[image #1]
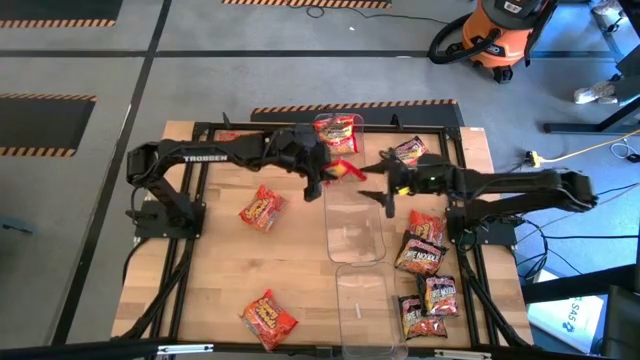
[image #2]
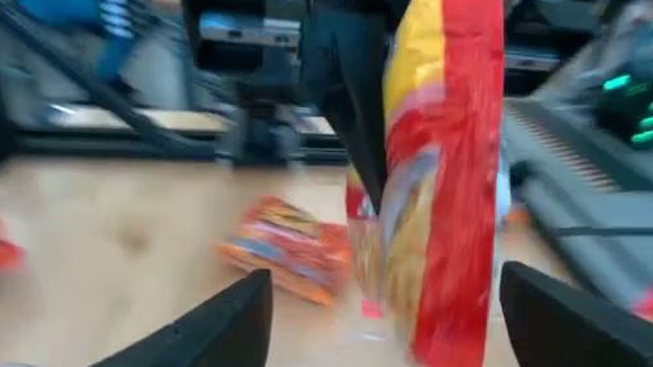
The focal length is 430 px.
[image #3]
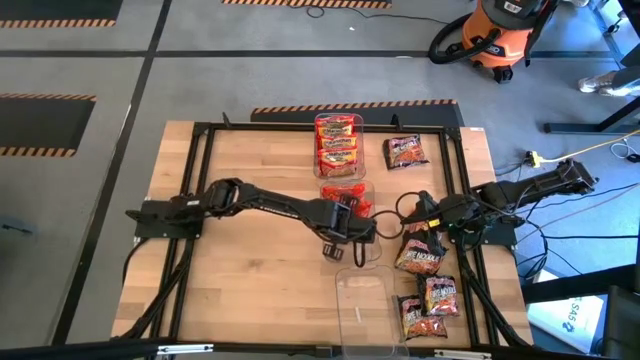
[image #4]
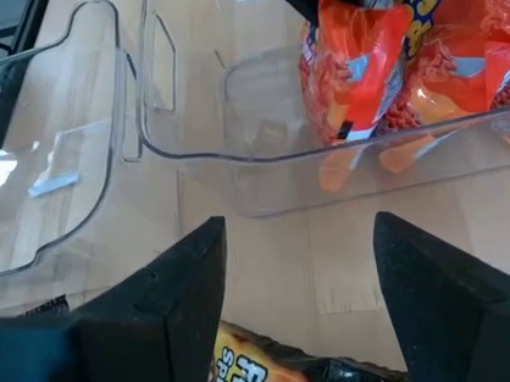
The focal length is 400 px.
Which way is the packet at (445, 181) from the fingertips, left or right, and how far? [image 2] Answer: The sideways correction needed to align the end effector with the packet at (445, 181) is 0.6 in right.
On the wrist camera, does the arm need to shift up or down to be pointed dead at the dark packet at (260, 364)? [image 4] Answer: To line up on the dark packet at (260, 364), the camera view shows the gripper should go down.
